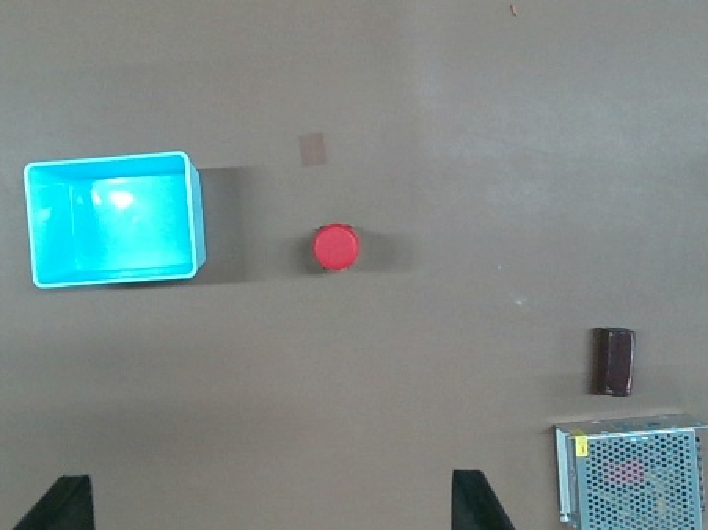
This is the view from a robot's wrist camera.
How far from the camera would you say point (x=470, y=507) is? About 13.4cm from the camera.
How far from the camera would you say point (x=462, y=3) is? Somewhere near 57.7cm.
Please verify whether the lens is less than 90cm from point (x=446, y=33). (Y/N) Y
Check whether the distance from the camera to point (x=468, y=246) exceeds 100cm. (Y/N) N
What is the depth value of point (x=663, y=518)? 57.9cm.
